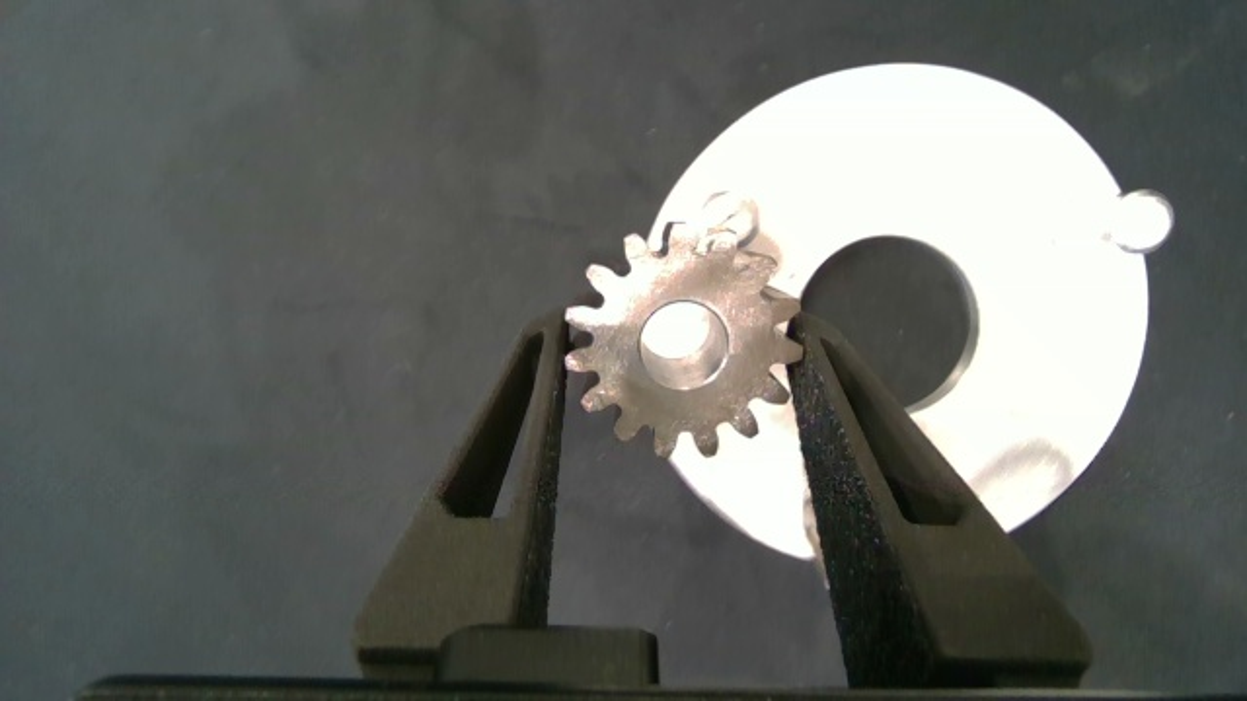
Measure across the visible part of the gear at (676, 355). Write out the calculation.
Actual size: about 3.5 cm
Edges: (649, 423), (725, 237)
Size in the image = sqrt((725 - 649)^2 + (423 - 237)^2) = 201 px
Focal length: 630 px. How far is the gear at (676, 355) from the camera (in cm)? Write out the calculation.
Depth = focal length * actual size / size in the image = 630 * 3.5 / 201 = 11.0 cm
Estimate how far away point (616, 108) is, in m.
0.174
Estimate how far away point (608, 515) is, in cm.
19.0
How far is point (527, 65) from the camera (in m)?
0.173
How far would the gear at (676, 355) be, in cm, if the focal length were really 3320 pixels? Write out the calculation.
Depth = focal length * actual size / size in the image = 3320 * 3.5 / 201 = 57.8 cm
